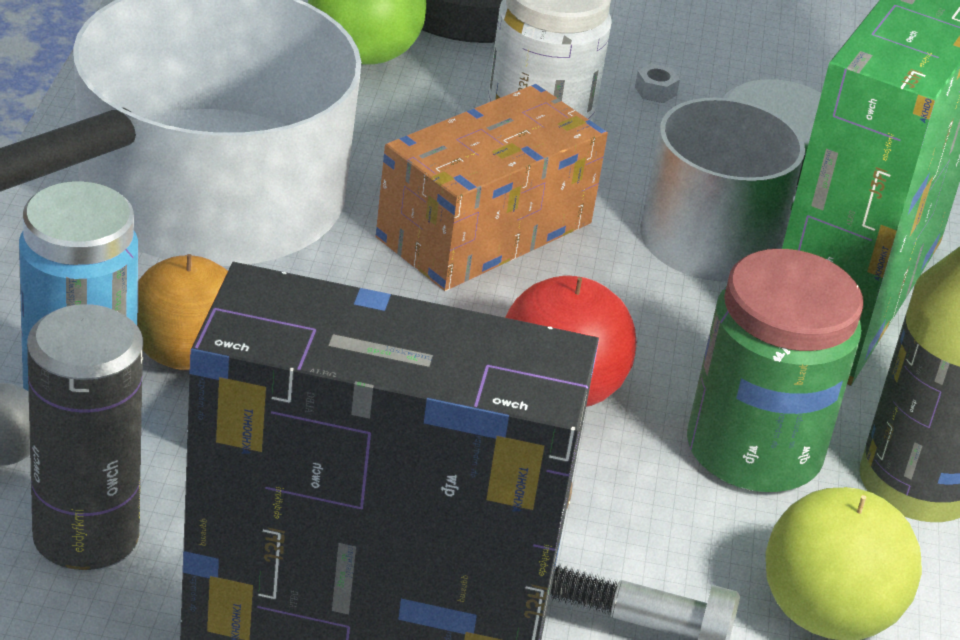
[request] Where along the depth axis is the jar at 775,370, counting from the camera? I need it in centimetres. Leave out the unit.
[reply] 109.2
[request] How far from the camera would you say the can at 85,436 is? I need it in centimetres. Leave out the unit.
[reply] 98.9
[request] What's the depth of the bolt at 650,605 in this frame? I need it in centimetres. Leave out the unit.
[reply] 103.9
[request] What is the direct line distance between the nut at 657,83 and the bolt at 650,605? I need it in centimetres. Leave out the unit.
[reply] 50.5
[request] For this image, determine the depth of pixel 358,226. I need it in centimetres. Leave out the unit.
[reply] 130.0
[request] Please report the distance between the lens and the nut at 657,83. I need it in centimetres. Leave out the unit.
[reply] 144.3
[request] Estimate how far from the lens pixel 381,3 is. I need it in centimetres. Leave out the unit.
[reply] 139.6
[request] how far between the can at 85,436 and the jar at 775,370
I need it in centimetres. Leave out the unit.
[reply] 35.4
